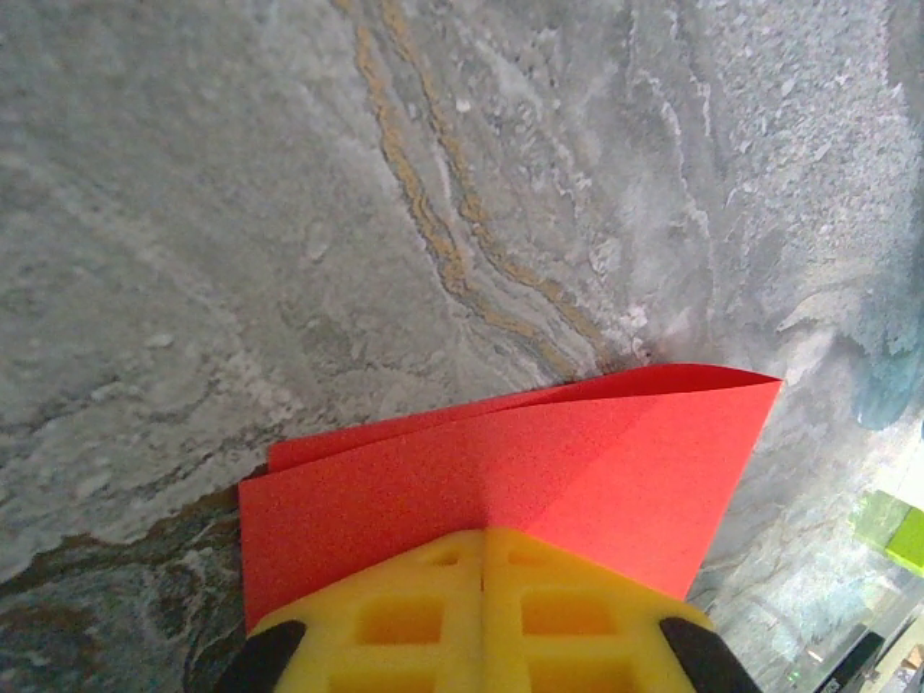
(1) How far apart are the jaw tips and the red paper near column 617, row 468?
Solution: 2.9 cm
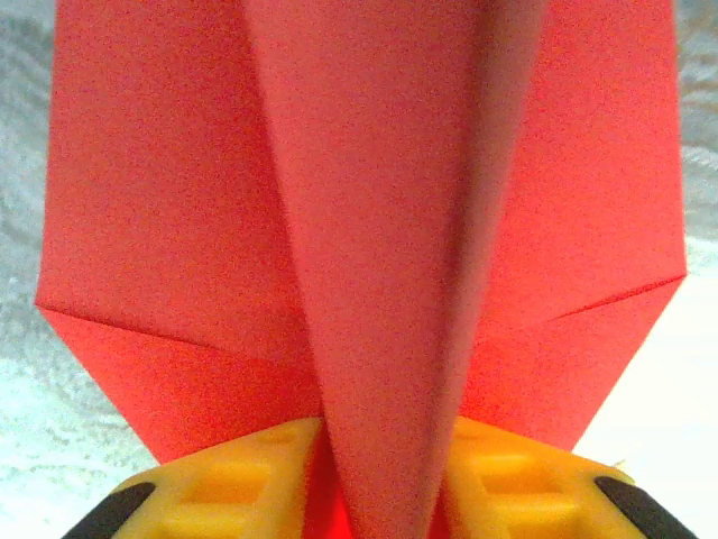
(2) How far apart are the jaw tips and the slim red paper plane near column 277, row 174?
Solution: 5.7 cm
